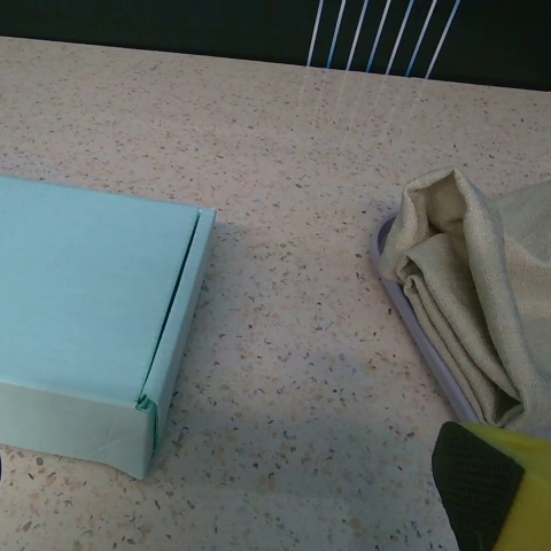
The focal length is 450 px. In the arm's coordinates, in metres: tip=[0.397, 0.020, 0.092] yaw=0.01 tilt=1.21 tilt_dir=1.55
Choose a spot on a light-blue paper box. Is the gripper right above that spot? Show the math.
Light-blue paper box: at (25, 307)
Spot straight below the gripper: (198, 544)
Gap right in the image ≈ -0.066 m
Gap up in the image ≈ 0.066 m
Image right, in the arm's axes = (cos(yaw), sin(yaw)) = (cos(0.01), sin(0.01)) = (1.000, 0.010)
Image up, in the arm's axes = (-sin(yaw), cos(yaw)) = (-0.010, 1.000)
Move = gap right × image right + gap up × image up = -0.066 × (1.000, 0.010) + 0.066 × (-0.010, 1.000) = (-0.067, 0.065) m
New position = tip + move = (0.397, 0.020) + (-0.067, 0.065) = (0.330, 0.085) m
Distance to move = √((-0.067)² + 0.065²) = 0.093 m
Lined up (within 0.02 m)? 0.093 ≥ 0.02, so no
